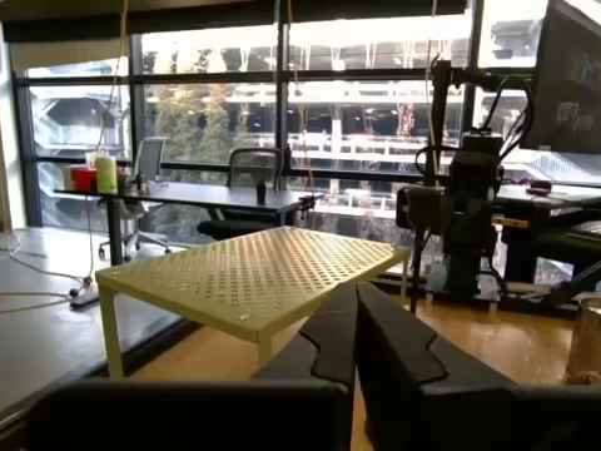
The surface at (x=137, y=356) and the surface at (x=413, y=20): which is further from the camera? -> The surface at (x=413, y=20) is the more distant one.
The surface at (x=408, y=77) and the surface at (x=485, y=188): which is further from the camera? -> The surface at (x=408, y=77) is the more distant one.
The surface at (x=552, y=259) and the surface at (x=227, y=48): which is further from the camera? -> The surface at (x=227, y=48) is the more distant one.
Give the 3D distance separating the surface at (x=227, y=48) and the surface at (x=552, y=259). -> 3.20 m or so.
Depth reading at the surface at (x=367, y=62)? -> Roughly 3.18 m from the viewpoint.
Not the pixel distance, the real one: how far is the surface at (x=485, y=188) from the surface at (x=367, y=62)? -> My estimate is 2.90 m.
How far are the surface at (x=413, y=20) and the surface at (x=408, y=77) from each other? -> They're about 0.41 m apart.
